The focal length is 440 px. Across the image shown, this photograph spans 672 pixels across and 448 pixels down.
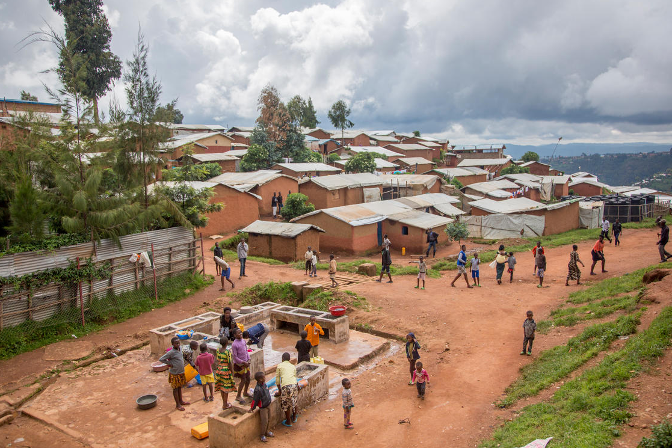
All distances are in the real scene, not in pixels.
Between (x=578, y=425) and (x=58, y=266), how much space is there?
13.5m

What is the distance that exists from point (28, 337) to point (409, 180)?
32.5 m

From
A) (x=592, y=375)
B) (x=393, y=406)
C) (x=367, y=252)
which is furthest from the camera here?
(x=367, y=252)

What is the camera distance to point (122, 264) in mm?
14868

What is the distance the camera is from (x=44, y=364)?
11.3m

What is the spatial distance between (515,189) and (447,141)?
32.1 meters

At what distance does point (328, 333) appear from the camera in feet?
43.3

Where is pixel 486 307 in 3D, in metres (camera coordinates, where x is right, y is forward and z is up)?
(5.01, 14.64, -2.78)

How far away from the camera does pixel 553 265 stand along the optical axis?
20.1 m

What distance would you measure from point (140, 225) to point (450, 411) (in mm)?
12270

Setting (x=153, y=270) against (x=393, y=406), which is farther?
(x=153, y=270)

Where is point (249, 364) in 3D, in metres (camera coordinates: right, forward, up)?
(-1.85, 9.59, -3.01)

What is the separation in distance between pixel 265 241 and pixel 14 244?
474 inches

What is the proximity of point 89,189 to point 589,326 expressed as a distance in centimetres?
1457

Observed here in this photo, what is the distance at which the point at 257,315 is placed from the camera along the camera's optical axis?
45.7ft

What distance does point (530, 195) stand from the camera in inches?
1732

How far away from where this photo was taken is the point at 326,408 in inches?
369

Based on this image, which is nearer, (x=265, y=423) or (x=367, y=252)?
(x=265, y=423)

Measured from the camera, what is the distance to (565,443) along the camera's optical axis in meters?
5.95

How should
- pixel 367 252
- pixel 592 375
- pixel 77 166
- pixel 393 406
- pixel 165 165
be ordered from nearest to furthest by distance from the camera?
pixel 592 375
pixel 393 406
pixel 77 166
pixel 165 165
pixel 367 252

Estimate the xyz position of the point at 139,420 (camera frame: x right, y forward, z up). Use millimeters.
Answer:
(-3898, 8929, -3901)

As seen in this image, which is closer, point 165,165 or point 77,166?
point 77,166

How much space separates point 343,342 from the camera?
12998 millimetres
